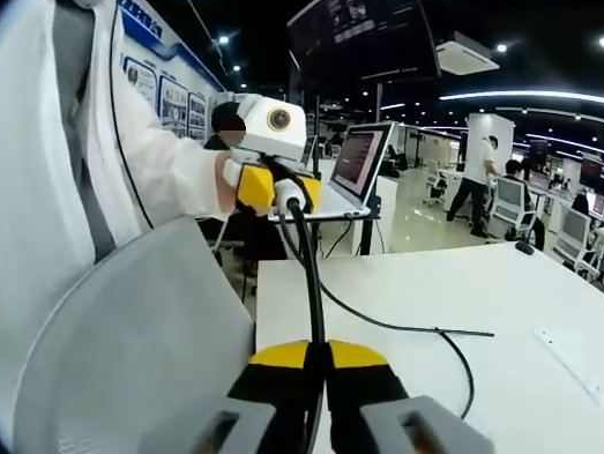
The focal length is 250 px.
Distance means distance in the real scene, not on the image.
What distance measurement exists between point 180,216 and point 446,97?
569.2cm

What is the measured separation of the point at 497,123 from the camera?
3931 millimetres

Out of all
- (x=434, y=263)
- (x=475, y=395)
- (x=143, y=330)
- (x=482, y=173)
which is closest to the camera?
(x=143, y=330)

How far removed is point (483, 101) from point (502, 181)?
11.267ft

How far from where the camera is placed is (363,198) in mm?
612

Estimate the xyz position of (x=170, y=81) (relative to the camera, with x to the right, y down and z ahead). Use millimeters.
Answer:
(-1514, -1630, 2083)

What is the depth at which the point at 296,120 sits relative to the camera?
25.9 cm

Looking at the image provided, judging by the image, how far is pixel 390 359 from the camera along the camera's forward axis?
338 millimetres

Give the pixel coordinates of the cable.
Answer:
[312, 290]

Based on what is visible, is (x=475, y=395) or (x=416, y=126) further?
(x=416, y=126)

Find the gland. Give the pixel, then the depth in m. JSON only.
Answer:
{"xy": [289, 196], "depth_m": 0.161}

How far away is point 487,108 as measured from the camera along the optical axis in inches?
158.34

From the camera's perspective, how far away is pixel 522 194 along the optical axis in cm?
176.7

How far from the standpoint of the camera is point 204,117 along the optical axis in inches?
131.09

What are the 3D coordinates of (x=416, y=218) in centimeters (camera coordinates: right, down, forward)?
(173.9, -13.2, 342.6)

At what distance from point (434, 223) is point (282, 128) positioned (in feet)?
11.71

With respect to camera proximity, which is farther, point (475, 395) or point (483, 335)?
point (483, 335)

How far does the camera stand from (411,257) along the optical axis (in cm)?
69.2

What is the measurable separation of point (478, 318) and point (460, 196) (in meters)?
3.46
